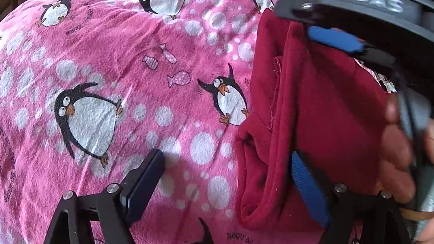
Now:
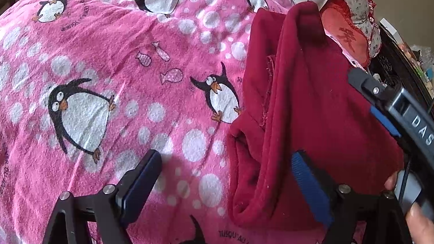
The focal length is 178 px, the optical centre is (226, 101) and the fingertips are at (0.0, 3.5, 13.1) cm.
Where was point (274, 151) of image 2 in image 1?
[281, 153]
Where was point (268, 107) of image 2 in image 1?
[276, 109]
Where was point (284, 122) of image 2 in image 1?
[291, 125]
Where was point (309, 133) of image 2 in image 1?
[314, 135]
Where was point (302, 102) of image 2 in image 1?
[308, 103]
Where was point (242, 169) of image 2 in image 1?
[250, 172]
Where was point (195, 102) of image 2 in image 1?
[203, 105]
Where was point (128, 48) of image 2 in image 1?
[134, 51]
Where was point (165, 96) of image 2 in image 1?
[172, 99]
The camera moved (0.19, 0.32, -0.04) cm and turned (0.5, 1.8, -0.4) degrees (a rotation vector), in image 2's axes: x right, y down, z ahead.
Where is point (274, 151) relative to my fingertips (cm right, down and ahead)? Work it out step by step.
Match in image 1: (281, 153)
Lens distortion: small
Without the rotation = (281, 153) rotated by (-0.5, -1.8, 0.4) degrees = (275, 155)
Shift in y = 155 - 151 = 4 px, too small to triangulate
Estimated depth ≈ 10.9 cm
Right of the camera ≈ 3.1 cm
Down from the camera ≈ 3.2 cm
Offset = (right, down, depth) - fingertips = (3.1, 3.2, 10.9) - (0.0, 3.5, 13.1) = (3.1, -0.3, -2.2) cm
Between the fingers? maybe
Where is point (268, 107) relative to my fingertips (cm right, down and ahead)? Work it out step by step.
Match in image 1: (276, 109)
Lens distortion: small
Without the rotation = (276, 109) rotated by (-0.5, -1.8, 0.4) degrees = (270, 111)
Shift in y = 111 - 107 = 4 px, too small to triangulate
Estimated depth ≈ 12.8 cm
Right of the camera = (x - centre x) · depth / focal length = (268 - 226) · 12.8 / 178 = 3.0 cm
Down from the camera = (y - centre y) · depth / focal length = (107 - 101) · 12.8 / 178 = 0.4 cm
Offset = (right, down, depth) - fingertips = (3.0, 0.4, 12.8) - (0.0, 3.5, 13.1) = (3.0, -3.1, -0.3) cm
Between the fingers? no
